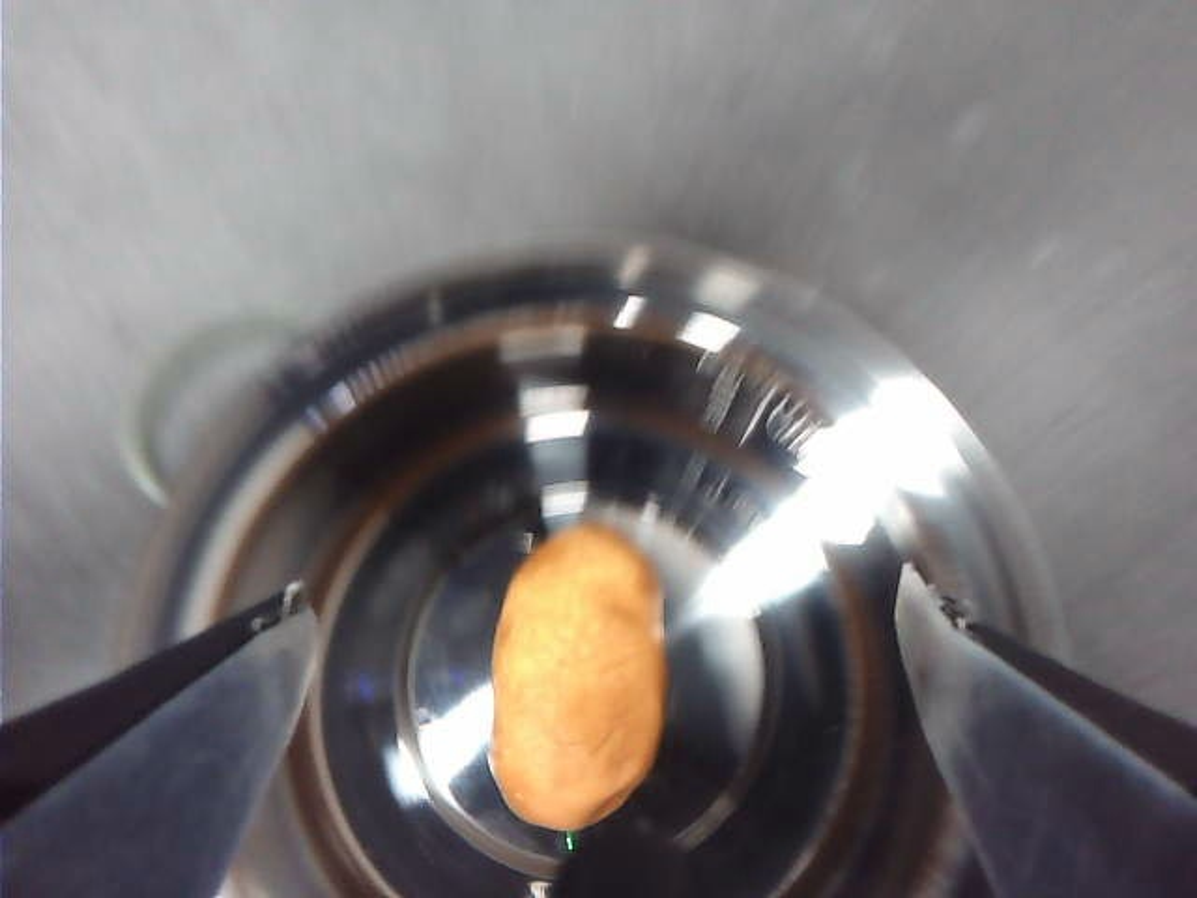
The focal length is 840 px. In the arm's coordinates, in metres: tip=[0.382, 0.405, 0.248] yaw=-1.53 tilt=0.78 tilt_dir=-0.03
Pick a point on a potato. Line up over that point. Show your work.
Potato: pixel (578, 700)
Spot straight below the gripper: (583, 694)
Gap right in the picture ≈ -0.001 m
Gap up in the picture ≈ -0.002 m
Picture right, in the arm's axes = (cos(yaw), sin(yaw)) = (cos(-1.53), sin(-1.53)) = (0.041, -0.999)
Picture up, in the arm's axes = (-sin(yaw), cos(yaw)) = (0.999, 0.041)
Move = gap right × picture right + gap up × picture up = -0.001 × (0.041, -0.999) + (-0.002) × (0.999, 0.041) = (-0.002, 0.001) m
Goal = tip + move = (0.382, 0.405) + (-0.002, 0.001) = (0.380, 0.406) m
Length of the move = √((-0.002)² + 0.001²) = 0.002 m
Lined up before moving (within 0.02 m)? 0.002 < 0.02, so yes
